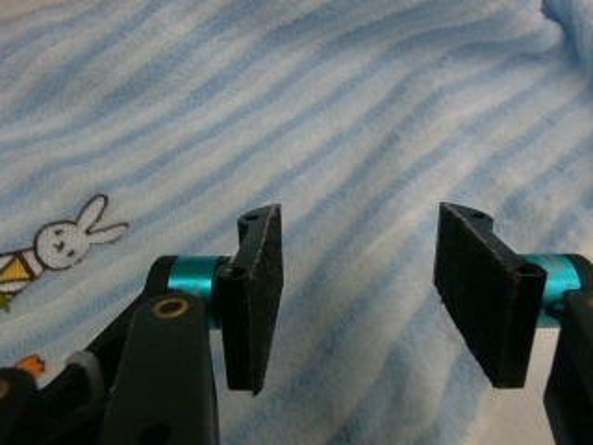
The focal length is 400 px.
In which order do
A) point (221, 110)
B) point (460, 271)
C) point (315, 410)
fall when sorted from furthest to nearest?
point (221, 110)
point (315, 410)
point (460, 271)

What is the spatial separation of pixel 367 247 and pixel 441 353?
0.138 feet

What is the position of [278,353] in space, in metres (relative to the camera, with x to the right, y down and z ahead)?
(-0.005, 0.039, 0.121)

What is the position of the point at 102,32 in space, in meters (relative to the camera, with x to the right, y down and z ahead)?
(-0.091, -0.090, 0.194)

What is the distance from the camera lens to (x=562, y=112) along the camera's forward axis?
184mm

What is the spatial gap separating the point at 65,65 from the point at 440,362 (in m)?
0.193

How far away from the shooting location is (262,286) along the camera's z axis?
8.4 centimetres

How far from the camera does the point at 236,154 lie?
160 mm

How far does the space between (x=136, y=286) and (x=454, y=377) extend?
0.103m

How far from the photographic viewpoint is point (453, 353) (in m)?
0.123

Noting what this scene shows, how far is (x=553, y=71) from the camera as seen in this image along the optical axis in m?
0.200

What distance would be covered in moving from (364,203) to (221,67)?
0.094 m

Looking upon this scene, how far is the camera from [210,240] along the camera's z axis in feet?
0.460

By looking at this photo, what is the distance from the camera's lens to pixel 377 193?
154mm

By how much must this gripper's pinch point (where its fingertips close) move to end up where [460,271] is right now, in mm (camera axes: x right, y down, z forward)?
(22, 5, -22)

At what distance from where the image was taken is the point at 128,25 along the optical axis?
0.652 feet

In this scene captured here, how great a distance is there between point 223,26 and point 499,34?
14.8 centimetres

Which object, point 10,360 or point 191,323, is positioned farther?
point 10,360

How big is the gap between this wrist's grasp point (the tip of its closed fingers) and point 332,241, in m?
0.030

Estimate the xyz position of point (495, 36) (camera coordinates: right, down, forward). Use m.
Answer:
(0.109, -0.102, 0.213)

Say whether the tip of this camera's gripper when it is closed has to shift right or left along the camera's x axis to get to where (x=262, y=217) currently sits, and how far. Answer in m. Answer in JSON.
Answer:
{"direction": "left", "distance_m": 0.023}

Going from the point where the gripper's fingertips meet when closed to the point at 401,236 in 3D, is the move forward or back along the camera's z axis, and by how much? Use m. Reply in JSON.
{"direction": "forward", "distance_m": 0.033}

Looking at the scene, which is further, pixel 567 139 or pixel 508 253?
pixel 567 139

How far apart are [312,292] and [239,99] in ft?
0.305

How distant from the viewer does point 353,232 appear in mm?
144

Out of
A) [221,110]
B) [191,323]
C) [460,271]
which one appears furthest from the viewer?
[221,110]

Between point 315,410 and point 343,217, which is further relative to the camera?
point 343,217
